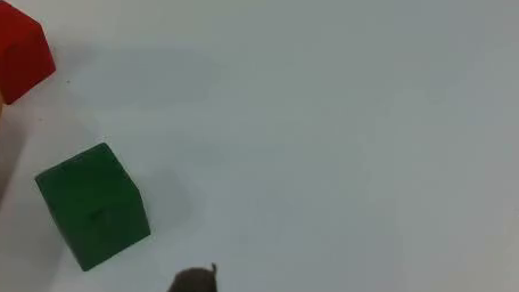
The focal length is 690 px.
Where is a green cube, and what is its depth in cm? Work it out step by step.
Pixel: (90, 193)
Edges: (70, 159), (120, 250)
Apparent size = sqrt((120 - 70)^2 + (250 - 159)^2) = 104 px
Real size ≈ 6.6 cm
Depth = focal length * real size / apparent size = 690 * 6.6 / 104 = 43.8 cm
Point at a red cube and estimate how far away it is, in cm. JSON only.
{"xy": [1, 41], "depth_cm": 51.2}
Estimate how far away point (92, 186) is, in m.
0.422
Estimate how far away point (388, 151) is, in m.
0.498
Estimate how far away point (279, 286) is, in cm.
43.0
